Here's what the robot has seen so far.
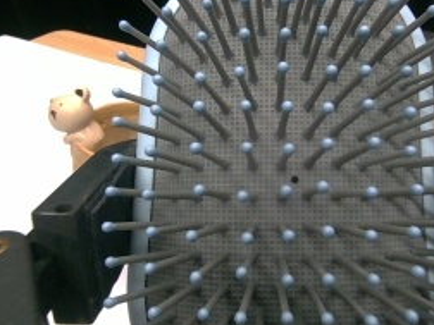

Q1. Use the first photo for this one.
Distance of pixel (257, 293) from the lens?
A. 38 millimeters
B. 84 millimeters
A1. B. 84 millimeters

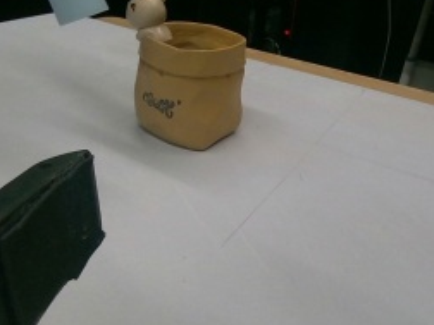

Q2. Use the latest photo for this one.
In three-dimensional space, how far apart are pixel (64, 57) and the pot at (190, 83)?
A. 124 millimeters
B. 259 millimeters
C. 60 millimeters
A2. B. 259 millimeters

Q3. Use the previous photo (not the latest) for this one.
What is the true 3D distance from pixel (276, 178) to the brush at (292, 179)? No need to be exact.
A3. 4 millimeters

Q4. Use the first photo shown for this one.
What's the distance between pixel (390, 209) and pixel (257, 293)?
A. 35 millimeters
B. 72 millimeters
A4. A. 35 millimeters

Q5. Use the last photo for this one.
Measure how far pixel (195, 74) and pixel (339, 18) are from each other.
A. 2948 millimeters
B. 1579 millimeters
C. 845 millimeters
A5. B. 1579 millimeters

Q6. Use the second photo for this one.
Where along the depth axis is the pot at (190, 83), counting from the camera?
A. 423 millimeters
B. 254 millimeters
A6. B. 254 millimeters

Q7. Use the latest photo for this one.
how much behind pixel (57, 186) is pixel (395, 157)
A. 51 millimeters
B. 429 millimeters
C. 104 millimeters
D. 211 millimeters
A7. D. 211 millimeters

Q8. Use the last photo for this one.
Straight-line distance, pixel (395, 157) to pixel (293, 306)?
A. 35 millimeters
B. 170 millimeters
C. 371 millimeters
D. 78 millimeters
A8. B. 170 millimeters

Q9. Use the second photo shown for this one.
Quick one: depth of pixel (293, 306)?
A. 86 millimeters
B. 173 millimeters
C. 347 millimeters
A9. B. 173 millimeters

